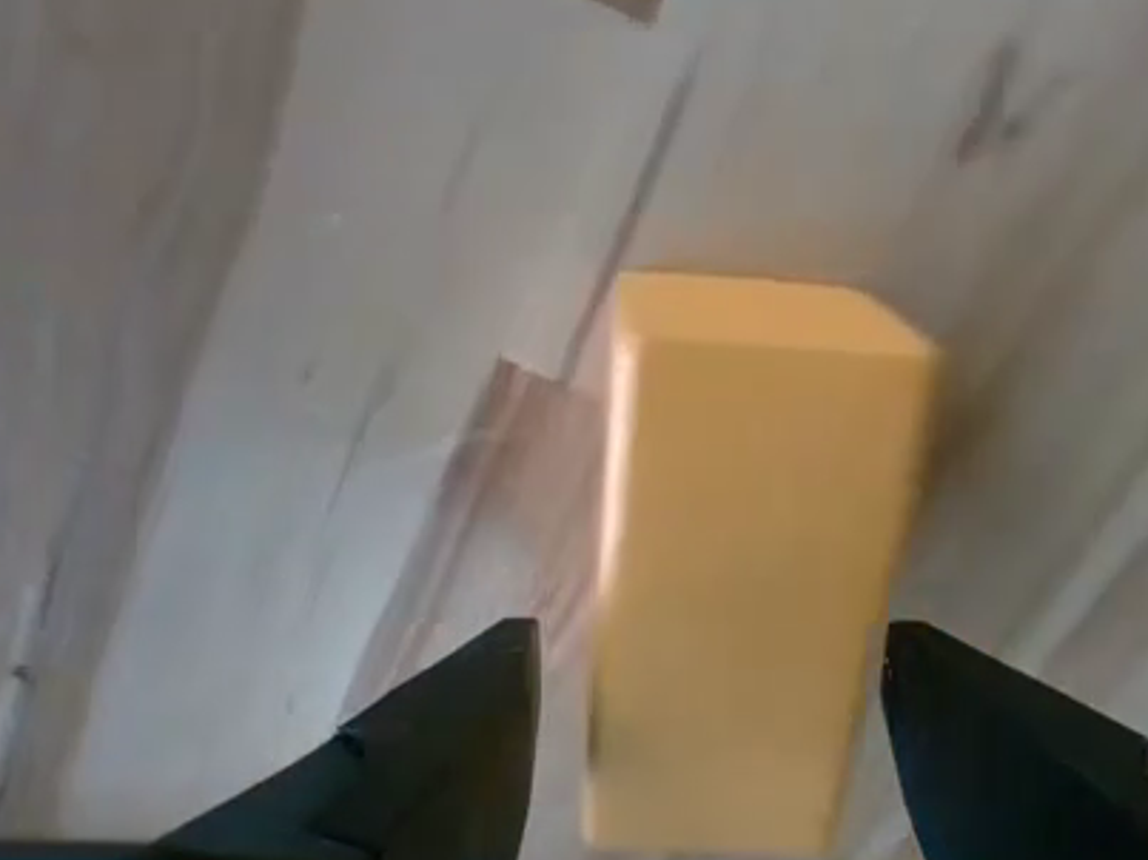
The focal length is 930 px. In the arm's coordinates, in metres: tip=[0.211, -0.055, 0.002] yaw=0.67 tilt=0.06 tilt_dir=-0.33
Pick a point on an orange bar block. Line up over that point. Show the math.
Orange bar block: at (739, 568)
Spot straight below the gripper: (729, 668)
Offset right in the image ≈ -0.001 m
Offset up in the image ≈ 0.019 m
Image right, in the arm's axes = (cos(yaw), sin(yaw)) = (cos(0.67), sin(0.67)) = (0.784, 0.621)
Image up, in the arm's axes = (-sin(yaw), cos(yaw)) = (-0.621, 0.784)
Move = offset right · image right + offset up · image up = -0.001 · (0.784, 0.621) + 0.019 · (-0.621, 0.784) = (-0.013, 0.014) m
Target = tip + move = (0.211, -0.055) + (-0.013, 0.014) = (0.198, -0.041) m
Length of the move = √((-0.013)² + 0.014²) = 0.019 m
Lined up before the move (within 0.02 m)? 0.019 < 0.02, so yes
